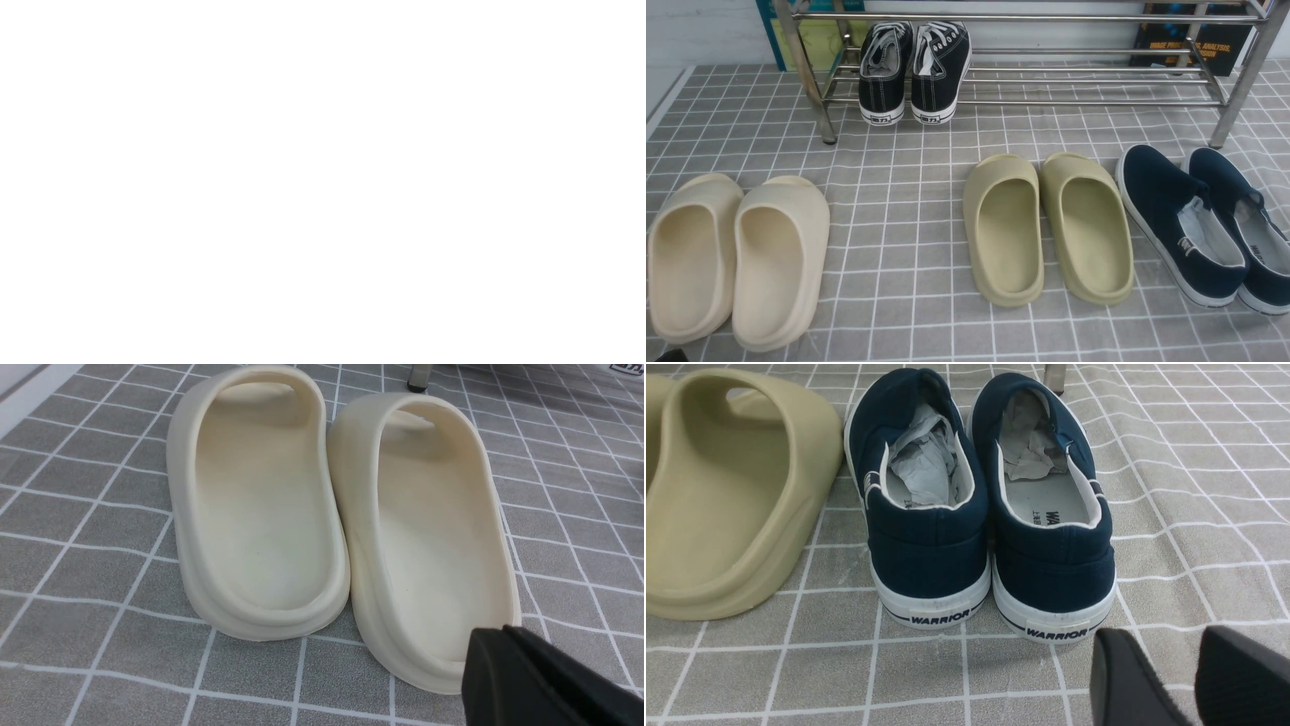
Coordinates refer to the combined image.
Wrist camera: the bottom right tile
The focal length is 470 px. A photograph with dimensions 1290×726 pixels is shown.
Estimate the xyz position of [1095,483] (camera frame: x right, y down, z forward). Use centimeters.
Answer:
(7.2, -3.5, 27.0)

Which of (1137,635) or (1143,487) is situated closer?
(1137,635)

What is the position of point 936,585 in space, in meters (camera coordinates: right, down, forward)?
(-0.016, 0.021, 0.246)

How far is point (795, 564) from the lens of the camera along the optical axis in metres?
0.30

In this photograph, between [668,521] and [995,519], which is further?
[668,521]

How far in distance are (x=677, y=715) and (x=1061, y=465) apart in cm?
26.5

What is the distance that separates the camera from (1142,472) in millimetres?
381

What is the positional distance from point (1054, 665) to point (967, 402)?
1.021ft

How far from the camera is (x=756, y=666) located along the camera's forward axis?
0.25m

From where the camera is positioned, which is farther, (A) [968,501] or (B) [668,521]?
(B) [668,521]

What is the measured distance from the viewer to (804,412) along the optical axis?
0.35 meters

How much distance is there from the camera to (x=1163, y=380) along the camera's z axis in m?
0.52

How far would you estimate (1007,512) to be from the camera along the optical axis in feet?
0.80

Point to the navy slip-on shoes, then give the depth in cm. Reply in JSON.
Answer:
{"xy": [930, 550], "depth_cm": 23.3}

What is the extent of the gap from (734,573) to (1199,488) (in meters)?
0.33

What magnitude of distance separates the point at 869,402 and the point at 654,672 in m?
0.20

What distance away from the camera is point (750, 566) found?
265 mm

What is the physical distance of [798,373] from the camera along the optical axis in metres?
0.53
